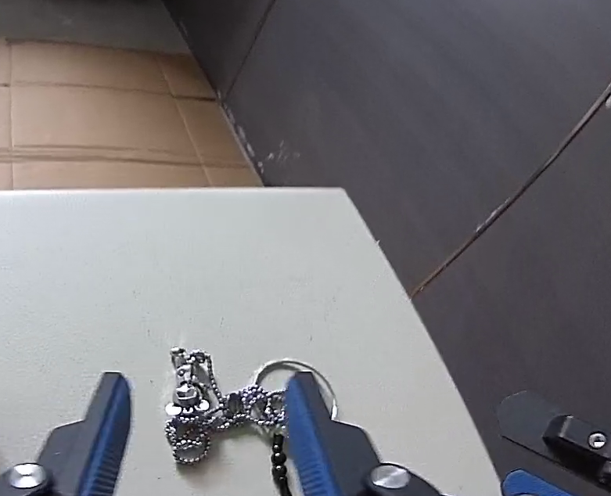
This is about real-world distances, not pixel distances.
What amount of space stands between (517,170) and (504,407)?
56.2 centimetres

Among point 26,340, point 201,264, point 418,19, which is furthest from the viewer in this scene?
point 418,19

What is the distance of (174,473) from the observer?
0.664ft

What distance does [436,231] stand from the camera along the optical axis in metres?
0.750

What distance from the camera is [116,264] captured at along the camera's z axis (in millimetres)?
256

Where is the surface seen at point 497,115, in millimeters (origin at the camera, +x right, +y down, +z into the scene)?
(289, -191, 652)

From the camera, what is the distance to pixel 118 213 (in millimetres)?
279

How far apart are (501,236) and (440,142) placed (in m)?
0.178

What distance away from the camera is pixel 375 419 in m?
0.282

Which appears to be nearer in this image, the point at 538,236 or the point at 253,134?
the point at 538,236

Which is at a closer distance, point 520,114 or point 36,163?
point 520,114

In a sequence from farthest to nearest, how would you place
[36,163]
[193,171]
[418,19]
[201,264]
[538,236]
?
[193,171], [36,163], [418,19], [538,236], [201,264]

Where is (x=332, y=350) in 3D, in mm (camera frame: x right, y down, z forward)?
(18, 64, 299)

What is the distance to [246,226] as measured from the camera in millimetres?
328

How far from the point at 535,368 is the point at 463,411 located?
36.5cm

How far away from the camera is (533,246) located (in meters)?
0.621

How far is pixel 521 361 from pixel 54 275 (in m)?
0.618

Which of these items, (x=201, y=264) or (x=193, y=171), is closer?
(x=201, y=264)

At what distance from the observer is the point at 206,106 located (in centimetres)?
120.7

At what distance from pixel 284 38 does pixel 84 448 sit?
1067mm

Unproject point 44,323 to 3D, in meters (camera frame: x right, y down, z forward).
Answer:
(-0.128, 0.038, 0.212)

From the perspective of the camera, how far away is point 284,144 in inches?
41.06

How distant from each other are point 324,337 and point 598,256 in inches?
17.61
